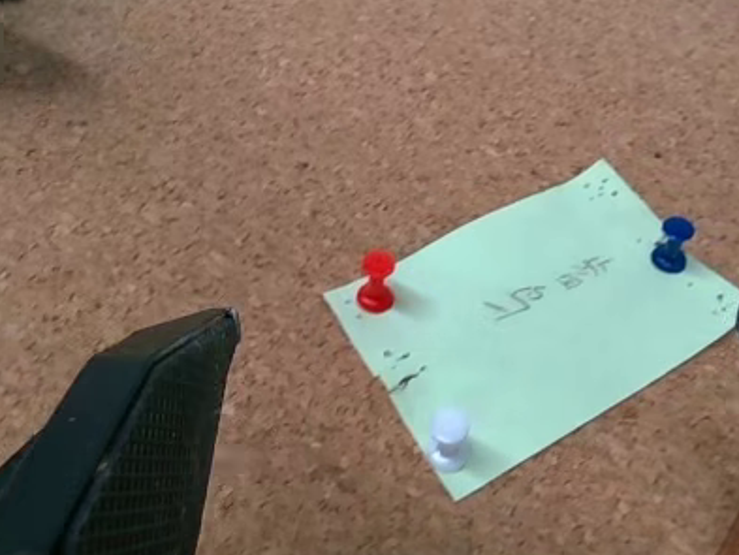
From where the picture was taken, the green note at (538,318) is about 0.149 metres away.
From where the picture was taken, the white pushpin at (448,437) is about 0.123 metres away.
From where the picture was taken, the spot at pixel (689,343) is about 0.145 metres away.
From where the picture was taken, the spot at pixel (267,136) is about 0.182 metres away.
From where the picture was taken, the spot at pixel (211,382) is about 0.091 metres away.
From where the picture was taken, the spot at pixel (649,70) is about 0.200 metres away.
